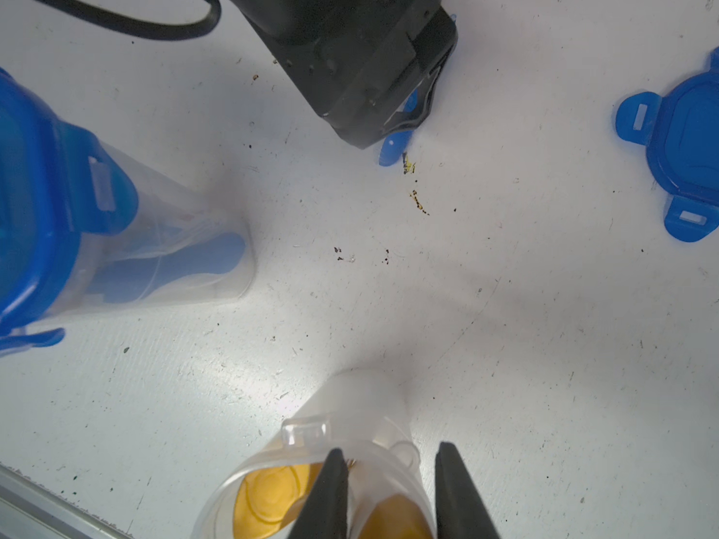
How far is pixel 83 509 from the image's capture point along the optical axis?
24.6 cm

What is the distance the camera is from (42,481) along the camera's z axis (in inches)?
9.86

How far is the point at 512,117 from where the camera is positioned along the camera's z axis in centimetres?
23.5

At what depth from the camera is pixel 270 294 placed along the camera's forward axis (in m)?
0.244

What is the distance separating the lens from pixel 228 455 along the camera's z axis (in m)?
0.237

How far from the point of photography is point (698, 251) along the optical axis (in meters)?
0.215

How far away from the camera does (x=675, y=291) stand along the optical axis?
8.44 inches

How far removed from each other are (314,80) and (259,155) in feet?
0.398

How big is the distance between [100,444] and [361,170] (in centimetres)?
27.3

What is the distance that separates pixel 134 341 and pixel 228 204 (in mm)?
120

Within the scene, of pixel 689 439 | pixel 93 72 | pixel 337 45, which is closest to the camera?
pixel 337 45

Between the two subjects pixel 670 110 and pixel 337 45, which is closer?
pixel 337 45

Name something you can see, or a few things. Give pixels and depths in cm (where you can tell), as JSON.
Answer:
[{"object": "bottle", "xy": [271, 499]}, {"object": "loose lid", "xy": [716, 137], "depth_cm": 21.1}, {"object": "yellow cap", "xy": [387, 525], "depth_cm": 7.2}, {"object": "open jar", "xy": [362, 394]}]

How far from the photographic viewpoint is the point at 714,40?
0.736 ft

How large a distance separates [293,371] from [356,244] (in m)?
0.098

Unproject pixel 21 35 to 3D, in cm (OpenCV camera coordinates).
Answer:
(-26.8, -17.3, 28.0)

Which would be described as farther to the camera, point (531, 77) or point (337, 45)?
point (531, 77)

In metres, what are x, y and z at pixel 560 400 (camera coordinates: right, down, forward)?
(0.139, 0.085, 0.217)
